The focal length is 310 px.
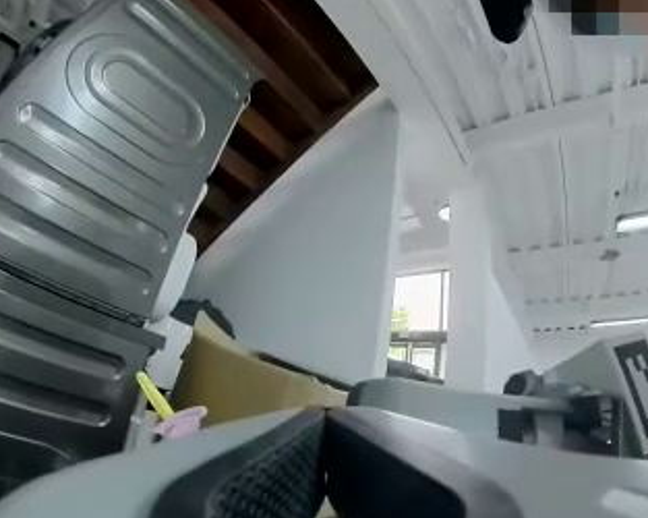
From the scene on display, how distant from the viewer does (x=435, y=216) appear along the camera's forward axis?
2.716 meters

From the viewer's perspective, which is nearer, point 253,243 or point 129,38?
point 129,38

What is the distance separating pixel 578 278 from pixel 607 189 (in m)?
2.111

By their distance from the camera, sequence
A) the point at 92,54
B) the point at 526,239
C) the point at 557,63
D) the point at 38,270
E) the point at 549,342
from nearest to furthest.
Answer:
the point at 38,270 → the point at 92,54 → the point at 557,63 → the point at 526,239 → the point at 549,342

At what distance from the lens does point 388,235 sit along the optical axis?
4.610ft

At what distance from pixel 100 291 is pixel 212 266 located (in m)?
1.847

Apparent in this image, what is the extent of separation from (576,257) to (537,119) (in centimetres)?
213.8

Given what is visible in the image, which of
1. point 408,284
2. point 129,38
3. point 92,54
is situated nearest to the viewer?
point 92,54

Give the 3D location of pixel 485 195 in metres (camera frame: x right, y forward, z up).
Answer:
(1.271, 2.275, 0.498)

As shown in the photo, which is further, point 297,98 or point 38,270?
point 297,98

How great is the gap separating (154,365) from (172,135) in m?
0.934

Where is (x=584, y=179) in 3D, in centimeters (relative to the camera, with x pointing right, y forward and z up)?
(223.2, 217.6, 68.2)

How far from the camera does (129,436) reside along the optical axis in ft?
1.722

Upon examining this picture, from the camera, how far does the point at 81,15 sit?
0.497m

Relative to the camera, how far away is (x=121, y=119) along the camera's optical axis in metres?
0.582

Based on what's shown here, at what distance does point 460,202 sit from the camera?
226.6cm

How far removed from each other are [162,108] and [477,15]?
5.544 ft

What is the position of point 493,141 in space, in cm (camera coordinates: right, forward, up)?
(117.8, 193.9, 81.3)

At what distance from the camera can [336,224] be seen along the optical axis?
1.647m

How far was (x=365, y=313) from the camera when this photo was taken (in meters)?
1.292

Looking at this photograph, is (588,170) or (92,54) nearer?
(92,54)

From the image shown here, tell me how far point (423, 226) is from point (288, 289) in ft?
5.826

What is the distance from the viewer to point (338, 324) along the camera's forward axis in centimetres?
135.6
